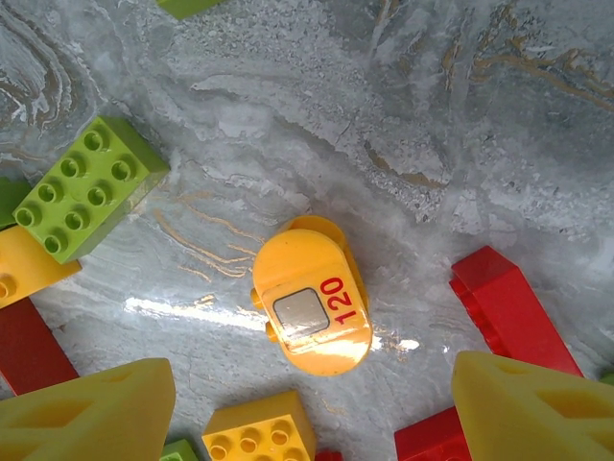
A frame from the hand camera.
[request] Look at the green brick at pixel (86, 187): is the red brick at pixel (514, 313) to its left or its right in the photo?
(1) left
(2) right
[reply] 2
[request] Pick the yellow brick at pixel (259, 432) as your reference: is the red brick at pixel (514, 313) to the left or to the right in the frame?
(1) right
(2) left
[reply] 1
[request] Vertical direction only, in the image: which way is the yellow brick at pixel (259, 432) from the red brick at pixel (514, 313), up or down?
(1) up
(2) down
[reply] 2
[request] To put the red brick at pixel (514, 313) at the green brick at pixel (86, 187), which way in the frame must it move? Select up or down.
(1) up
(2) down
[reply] 1
